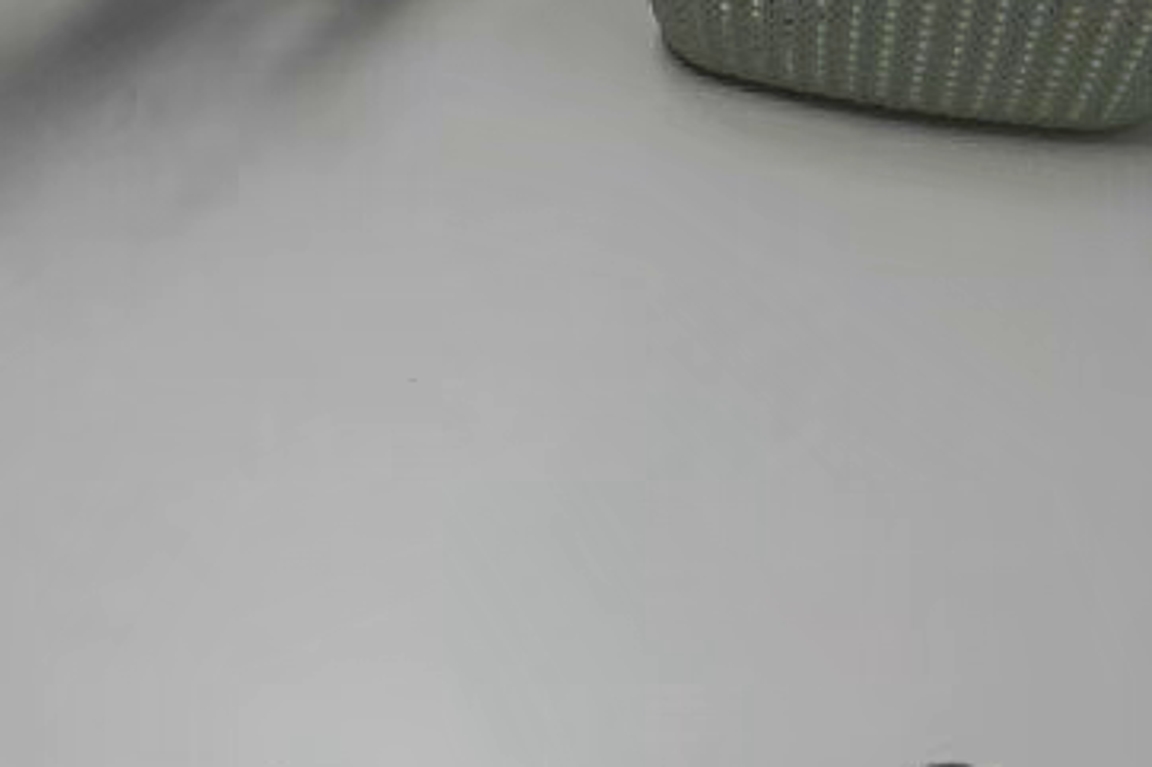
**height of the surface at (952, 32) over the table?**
~39 millimeters

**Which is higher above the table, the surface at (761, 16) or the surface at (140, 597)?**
the surface at (761, 16)

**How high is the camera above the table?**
~335 millimeters

